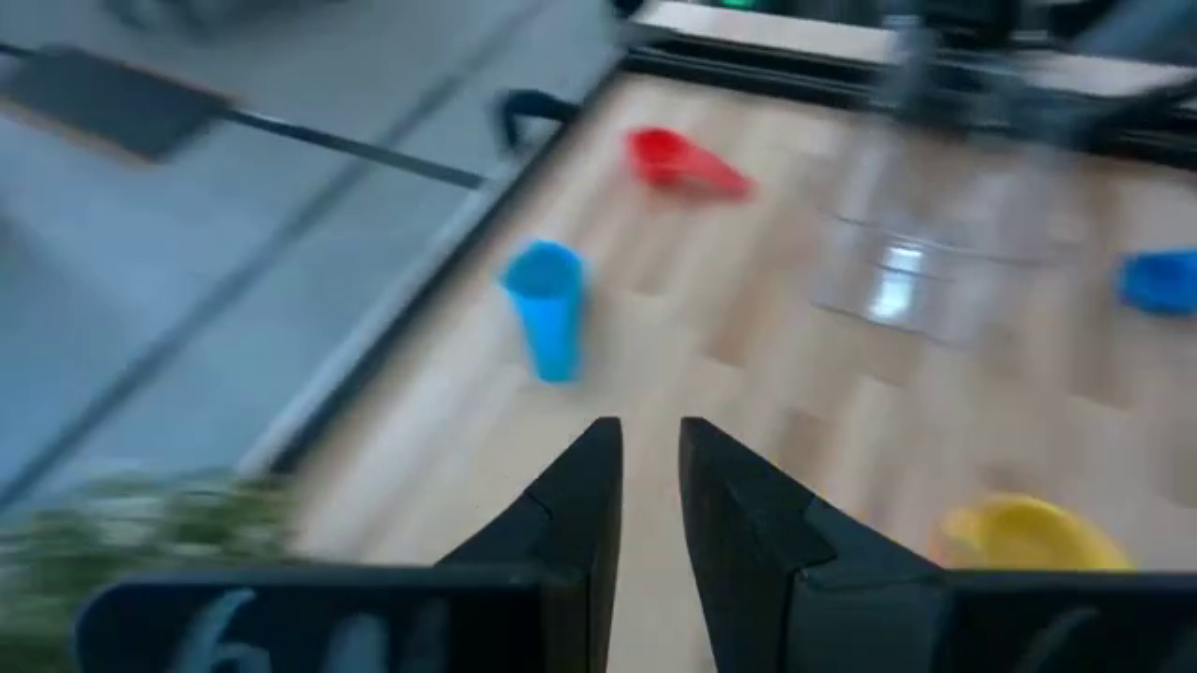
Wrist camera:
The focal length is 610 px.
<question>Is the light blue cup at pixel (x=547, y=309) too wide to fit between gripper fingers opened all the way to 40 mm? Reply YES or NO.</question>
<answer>YES.</answer>
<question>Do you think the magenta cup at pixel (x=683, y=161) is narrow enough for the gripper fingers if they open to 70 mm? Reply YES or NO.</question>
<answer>YES.</answer>
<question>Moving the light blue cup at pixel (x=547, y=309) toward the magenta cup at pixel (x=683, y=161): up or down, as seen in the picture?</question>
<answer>up</answer>
